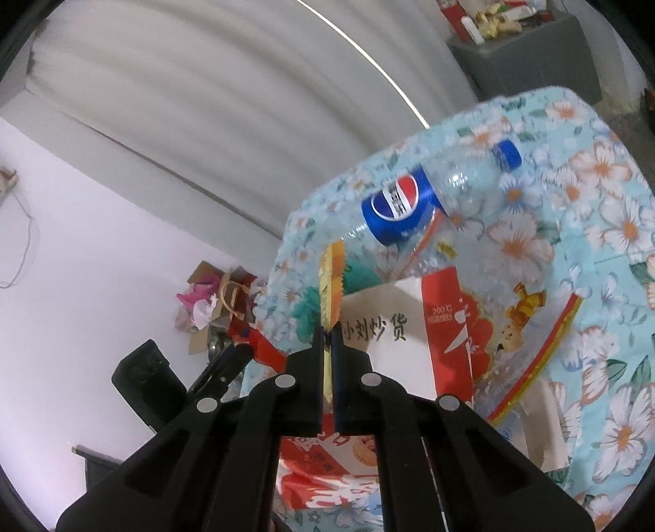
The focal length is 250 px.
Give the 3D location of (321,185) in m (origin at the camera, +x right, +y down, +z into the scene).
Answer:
(-0.017, -0.441, 1.240)

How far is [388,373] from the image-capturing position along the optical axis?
16.9 centimetres

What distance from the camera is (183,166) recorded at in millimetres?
1094

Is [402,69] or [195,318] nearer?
[402,69]

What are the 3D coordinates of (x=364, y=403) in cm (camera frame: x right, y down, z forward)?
(1.2, 4.2, 7.1)

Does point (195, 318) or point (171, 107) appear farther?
point (195, 318)

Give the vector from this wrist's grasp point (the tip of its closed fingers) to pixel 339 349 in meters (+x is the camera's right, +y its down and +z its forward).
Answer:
(0.005, -0.005, -0.031)

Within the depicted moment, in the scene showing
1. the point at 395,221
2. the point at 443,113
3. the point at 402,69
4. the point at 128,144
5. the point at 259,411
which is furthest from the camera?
the point at 128,144

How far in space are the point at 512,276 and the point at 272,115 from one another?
1083mm

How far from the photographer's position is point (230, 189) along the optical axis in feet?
4.091

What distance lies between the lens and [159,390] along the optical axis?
0.208 m

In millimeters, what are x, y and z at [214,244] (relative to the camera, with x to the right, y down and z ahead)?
(-570, -141, 1208)

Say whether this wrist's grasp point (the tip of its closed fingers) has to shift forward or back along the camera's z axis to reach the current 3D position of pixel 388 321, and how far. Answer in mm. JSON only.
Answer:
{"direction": "forward", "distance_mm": 48}

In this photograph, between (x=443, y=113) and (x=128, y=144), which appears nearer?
(x=443, y=113)

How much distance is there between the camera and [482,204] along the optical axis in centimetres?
21.8

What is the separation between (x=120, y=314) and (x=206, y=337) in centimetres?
62.9

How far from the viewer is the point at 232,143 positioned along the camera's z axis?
3.363 ft

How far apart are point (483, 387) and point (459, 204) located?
0.650 ft

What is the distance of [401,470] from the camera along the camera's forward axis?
42 millimetres

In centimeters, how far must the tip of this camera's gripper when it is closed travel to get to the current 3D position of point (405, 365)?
6.7

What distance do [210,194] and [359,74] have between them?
98.5 cm

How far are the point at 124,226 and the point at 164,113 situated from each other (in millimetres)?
605

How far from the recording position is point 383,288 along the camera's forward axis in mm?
187

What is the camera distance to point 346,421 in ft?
0.212

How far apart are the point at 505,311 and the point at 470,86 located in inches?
42.04

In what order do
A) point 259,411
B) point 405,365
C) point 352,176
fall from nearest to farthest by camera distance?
point 259,411
point 405,365
point 352,176

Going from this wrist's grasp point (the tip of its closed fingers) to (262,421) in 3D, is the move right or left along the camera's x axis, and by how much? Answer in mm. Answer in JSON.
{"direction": "left", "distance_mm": 19}
